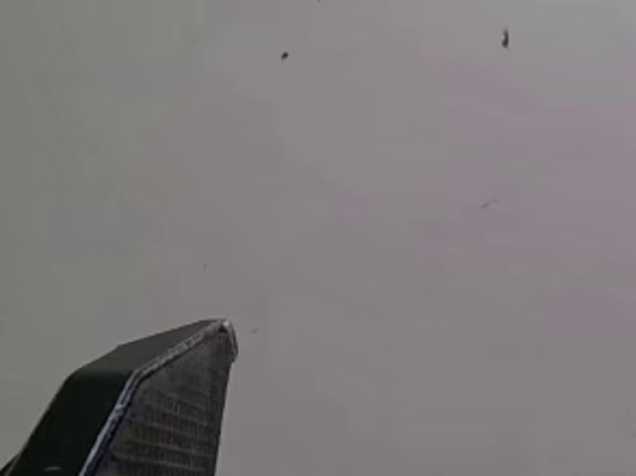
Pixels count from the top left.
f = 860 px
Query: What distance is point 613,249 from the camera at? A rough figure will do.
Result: 18cm.
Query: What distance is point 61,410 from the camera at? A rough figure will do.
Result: 7cm.
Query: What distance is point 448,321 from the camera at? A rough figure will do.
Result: 18cm.
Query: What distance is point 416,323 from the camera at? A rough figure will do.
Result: 18cm.
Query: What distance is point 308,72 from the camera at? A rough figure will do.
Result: 23cm.
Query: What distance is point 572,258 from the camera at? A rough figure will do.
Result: 18cm.
